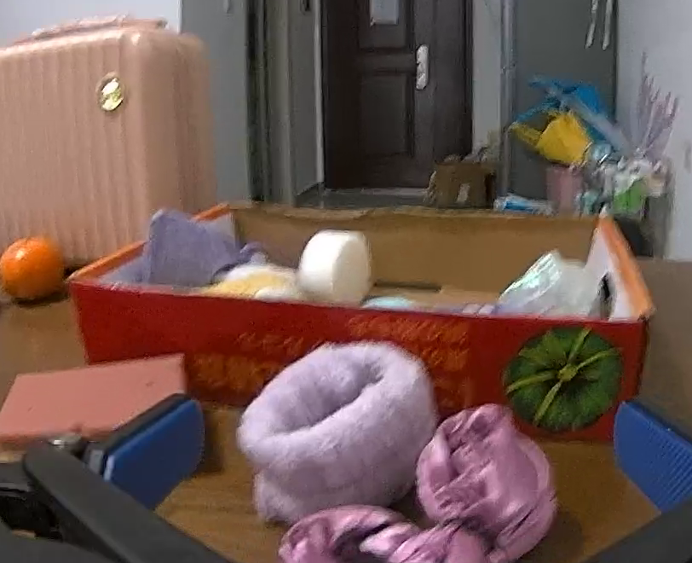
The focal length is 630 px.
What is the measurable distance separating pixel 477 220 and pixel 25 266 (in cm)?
39.5

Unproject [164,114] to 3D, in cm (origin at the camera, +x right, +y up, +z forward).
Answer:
(-16.7, 14.9, 54.7)

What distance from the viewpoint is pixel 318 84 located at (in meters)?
4.711

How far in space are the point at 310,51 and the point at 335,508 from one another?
463.0 centimetres

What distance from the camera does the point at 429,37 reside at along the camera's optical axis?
14.647 ft

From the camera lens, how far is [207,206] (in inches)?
25.58

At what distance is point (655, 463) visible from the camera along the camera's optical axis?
0.109 metres

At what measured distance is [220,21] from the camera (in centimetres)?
303.9

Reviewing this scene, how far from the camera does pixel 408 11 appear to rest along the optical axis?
14.525 feet

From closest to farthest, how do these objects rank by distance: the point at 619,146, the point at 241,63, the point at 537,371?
the point at 537,371
the point at 619,146
the point at 241,63

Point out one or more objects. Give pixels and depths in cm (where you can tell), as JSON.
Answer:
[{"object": "white roll", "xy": [333, 264], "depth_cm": 46.2}, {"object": "fluffy lilac band", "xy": [337, 415]}, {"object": "satin purple scrunchie", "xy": [459, 496], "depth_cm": 20.6}, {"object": "red cardboard box", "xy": [383, 327], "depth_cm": 30.6}, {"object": "pink sponge", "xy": [83, 395], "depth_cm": 30.3}]

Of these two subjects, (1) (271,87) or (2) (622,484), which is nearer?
(2) (622,484)

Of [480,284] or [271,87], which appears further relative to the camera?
[271,87]

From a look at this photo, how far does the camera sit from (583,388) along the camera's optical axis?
28.8cm

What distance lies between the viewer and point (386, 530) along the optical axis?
8.40 inches

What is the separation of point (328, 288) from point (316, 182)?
456.4 cm

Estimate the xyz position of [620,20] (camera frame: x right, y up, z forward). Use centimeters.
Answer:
(123.7, 118.9, 252.7)

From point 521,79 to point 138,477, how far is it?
3001 millimetres
